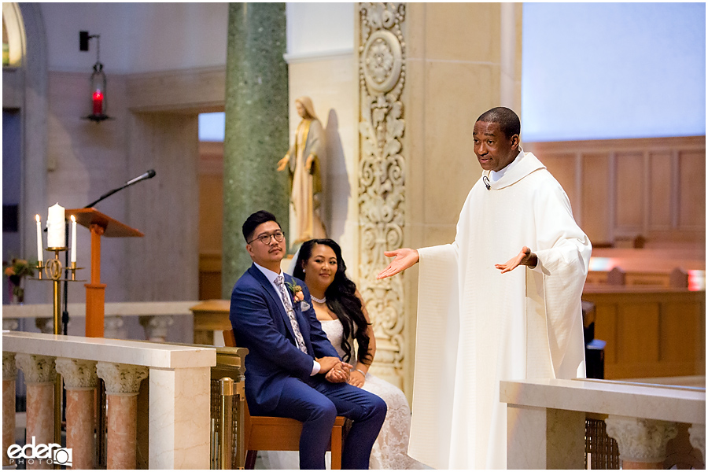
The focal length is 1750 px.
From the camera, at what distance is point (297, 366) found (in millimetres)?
8211

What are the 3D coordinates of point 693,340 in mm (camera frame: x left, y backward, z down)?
(-3497, -18047, 1074)

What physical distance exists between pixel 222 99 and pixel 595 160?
9.00m

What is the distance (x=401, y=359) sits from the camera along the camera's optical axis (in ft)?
42.8

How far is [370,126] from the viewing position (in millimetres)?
13289

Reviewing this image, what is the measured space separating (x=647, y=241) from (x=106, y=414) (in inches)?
733

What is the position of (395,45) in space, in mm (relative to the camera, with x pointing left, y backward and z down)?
(-306, -12977, -1413)

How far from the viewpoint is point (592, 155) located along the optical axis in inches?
1019

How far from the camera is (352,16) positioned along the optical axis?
14219 millimetres

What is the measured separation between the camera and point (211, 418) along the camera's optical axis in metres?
7.36

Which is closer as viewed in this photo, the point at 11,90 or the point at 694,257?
the point at 11,90

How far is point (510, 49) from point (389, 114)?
1.25m

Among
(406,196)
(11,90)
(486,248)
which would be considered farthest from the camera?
(11,90)

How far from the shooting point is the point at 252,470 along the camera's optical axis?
328 inches

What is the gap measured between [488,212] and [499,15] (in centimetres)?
623

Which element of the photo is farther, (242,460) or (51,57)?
(51,57)

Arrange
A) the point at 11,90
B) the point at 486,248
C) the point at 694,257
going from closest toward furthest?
the point at 486,248 → the point at 11,90 → the point at 694,257

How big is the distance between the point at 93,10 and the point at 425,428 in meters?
13.2

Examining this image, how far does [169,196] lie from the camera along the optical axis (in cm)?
1975

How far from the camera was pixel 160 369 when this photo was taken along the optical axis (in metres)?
6.82

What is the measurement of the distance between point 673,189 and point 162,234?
891cm

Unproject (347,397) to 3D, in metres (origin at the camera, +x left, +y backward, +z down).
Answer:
(0.03, -8.45, 0.78)

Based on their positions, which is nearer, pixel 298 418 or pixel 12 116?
pixel 298 418
